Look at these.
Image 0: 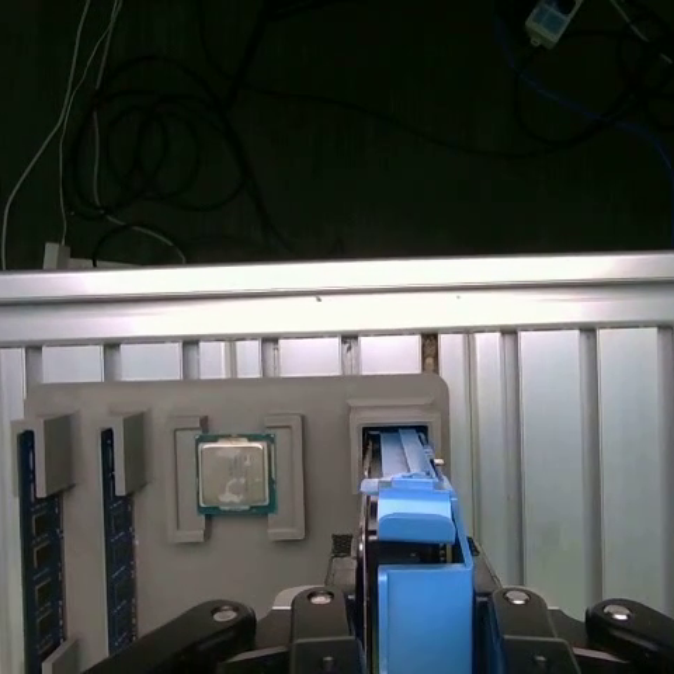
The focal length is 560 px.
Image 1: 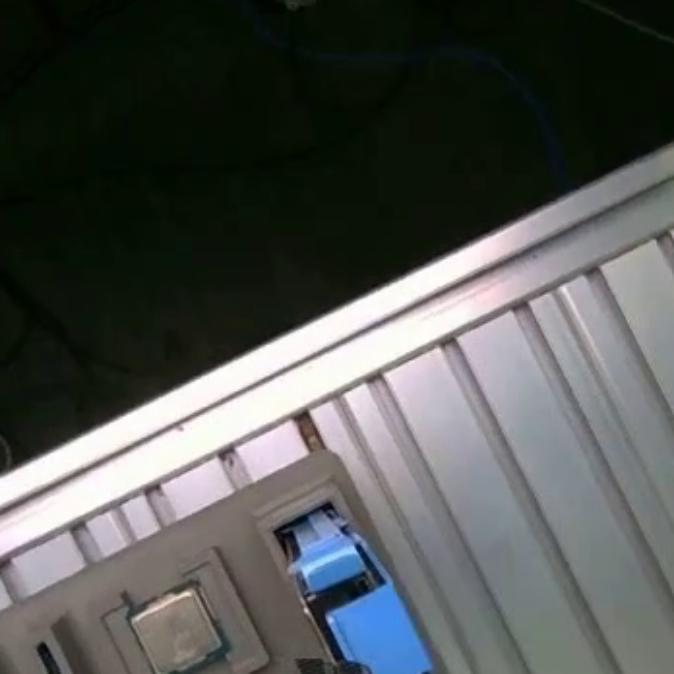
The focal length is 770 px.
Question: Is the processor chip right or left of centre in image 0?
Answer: left

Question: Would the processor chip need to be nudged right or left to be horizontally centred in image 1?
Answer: right

